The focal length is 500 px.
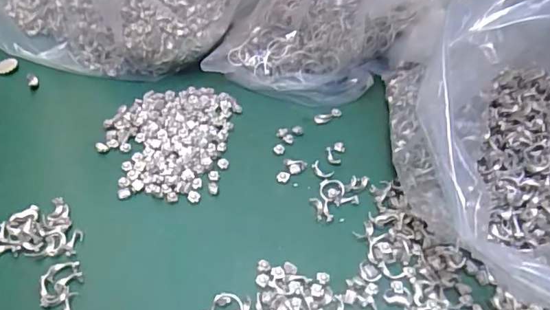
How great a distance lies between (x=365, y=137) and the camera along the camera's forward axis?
0.459 meters

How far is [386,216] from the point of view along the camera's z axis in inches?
15.70

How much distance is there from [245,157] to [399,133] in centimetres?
13.1

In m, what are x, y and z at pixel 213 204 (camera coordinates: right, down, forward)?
(-0.050, 0.039, 0.400)

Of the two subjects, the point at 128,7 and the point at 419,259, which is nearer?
the point at 419,259

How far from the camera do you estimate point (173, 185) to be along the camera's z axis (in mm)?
401

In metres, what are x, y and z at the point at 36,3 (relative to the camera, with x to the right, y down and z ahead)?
(-0.265, -0.168, 0.536)

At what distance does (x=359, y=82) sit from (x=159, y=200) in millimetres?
223

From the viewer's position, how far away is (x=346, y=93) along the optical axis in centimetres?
48.5

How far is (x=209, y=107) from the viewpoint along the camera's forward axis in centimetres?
46.5

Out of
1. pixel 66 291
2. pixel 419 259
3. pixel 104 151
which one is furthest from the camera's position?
pixel 104 151

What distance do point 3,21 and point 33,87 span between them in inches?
4.62

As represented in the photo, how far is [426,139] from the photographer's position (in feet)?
1.302

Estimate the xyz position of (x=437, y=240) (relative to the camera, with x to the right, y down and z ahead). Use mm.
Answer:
(120, 63, 383)

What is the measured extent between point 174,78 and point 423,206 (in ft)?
0.869

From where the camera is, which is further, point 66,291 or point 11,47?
point 11,47

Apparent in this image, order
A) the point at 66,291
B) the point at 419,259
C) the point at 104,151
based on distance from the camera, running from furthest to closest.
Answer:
the point at 104,151 > the point at 419,259 > the point at 66,291

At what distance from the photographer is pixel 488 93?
16.11 inches

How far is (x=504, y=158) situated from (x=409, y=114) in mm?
78

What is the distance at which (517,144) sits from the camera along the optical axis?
39.3cm

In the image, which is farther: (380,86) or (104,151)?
(380,86)

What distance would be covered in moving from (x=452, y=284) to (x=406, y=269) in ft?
0.109

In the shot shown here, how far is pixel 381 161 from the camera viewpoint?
438 millimetres
